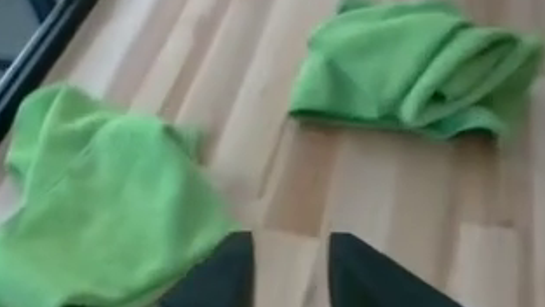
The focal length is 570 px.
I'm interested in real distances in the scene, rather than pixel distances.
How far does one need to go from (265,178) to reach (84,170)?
0.129 metres

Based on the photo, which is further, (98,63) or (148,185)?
(98,63)

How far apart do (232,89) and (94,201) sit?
0.155 metres

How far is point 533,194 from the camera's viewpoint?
1.247 ft

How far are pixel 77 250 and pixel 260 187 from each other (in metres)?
0.132

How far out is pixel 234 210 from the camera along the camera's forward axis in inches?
15.58

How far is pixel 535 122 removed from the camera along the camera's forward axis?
418 millimetres

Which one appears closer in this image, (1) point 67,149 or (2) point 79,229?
(2) point 79,229

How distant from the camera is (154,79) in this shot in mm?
491

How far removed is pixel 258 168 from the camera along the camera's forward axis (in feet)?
1.367

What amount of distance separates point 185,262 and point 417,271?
14.4 centimetres

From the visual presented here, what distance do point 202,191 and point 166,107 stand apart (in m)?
0.116

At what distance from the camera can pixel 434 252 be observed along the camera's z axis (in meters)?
0.361

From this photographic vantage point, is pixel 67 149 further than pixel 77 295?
Yes

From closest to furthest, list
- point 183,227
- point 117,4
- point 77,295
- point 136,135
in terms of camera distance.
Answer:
1. point 77,295
2. point 183,227
3. point 136,135
4. point 117,4

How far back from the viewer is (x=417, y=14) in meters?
0.430

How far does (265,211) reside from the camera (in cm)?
39.2

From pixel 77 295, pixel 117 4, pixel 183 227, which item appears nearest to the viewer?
pixel 77 295

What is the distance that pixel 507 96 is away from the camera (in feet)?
1.354

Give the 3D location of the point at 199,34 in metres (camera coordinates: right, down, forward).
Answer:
(-0.069, -0.111, 0.524)

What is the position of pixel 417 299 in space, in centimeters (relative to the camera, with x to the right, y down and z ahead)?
(1.9, 1.9, 7.6)

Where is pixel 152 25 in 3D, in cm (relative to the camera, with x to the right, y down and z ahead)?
(-11.6, -12.3, 54.1)

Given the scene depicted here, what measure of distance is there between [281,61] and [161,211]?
18.8 centimetres
